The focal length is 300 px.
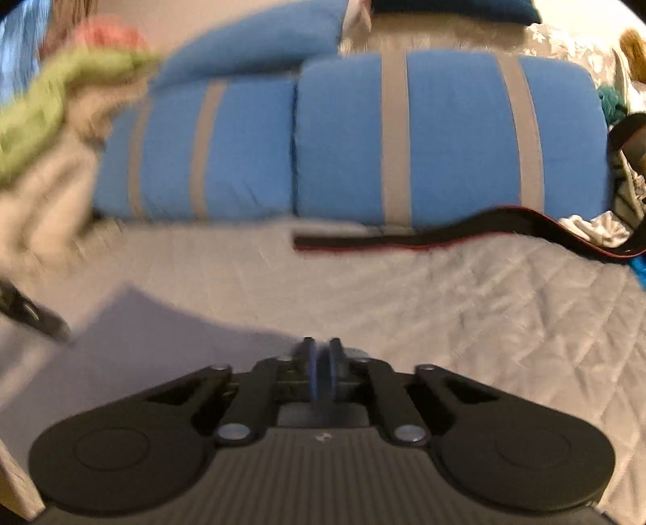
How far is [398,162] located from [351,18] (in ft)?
1.769

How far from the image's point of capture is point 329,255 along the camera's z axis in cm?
43.9

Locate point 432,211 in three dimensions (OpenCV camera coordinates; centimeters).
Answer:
(17.4, -9.8, 44.1)

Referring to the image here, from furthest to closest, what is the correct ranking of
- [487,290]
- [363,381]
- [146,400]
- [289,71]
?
[289,71] > [487,290] > [363,381] > [146,400]

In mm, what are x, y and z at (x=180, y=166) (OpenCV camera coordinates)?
(-302, -230, 565)

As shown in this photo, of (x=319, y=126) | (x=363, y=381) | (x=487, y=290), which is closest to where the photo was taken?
(x=363, y=381)

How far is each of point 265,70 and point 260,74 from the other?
0.060ft

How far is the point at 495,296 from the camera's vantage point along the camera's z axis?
28.4 centimetres

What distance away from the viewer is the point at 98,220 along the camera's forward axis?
0.660 meters

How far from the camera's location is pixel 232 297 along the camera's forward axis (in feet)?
1.167

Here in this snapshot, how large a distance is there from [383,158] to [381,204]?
0.074 m

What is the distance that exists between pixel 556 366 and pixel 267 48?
2.512 feet

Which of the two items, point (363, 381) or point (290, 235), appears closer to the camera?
point (363, 381)

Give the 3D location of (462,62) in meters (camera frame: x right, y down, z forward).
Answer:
(0.246, -0.367, 0.384)

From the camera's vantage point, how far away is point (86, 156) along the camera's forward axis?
1.964 ft

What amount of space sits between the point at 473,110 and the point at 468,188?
13.4 centimetres

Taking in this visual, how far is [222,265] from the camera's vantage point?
16.80 inches

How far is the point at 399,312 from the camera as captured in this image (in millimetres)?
298

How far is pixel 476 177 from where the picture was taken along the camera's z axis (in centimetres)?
40.2

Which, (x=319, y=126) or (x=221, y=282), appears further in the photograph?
(x=319, y=126)

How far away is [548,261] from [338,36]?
65.9 cm

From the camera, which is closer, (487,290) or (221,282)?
(487,290)

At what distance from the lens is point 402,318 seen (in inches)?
11.30
